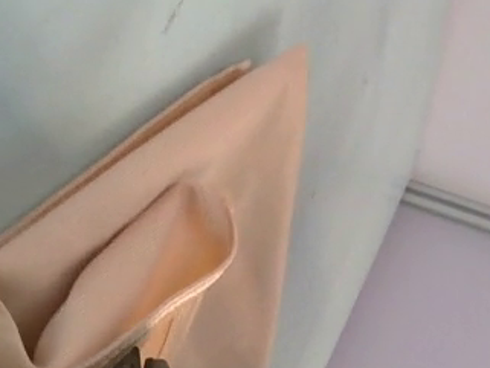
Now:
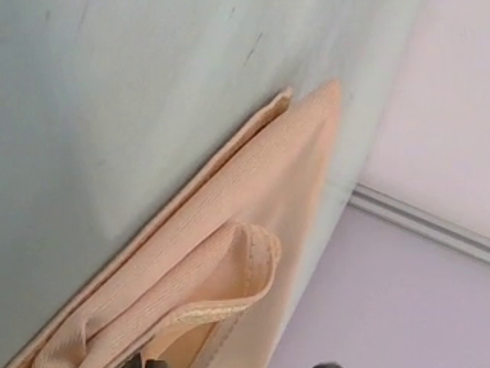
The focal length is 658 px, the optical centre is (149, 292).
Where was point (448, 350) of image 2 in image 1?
out of view
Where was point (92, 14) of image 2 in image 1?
out of view
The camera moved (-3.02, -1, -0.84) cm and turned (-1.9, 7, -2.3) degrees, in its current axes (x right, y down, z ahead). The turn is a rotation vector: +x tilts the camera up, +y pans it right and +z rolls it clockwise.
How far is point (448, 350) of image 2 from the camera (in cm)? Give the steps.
In image 1: out of view, so can't triangulate
Estimated depth ≈ 92.3 cm
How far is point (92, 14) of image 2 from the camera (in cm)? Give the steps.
In image 1: out of view, so can't triangulate
Estimated depth ≈ 7.9 cm
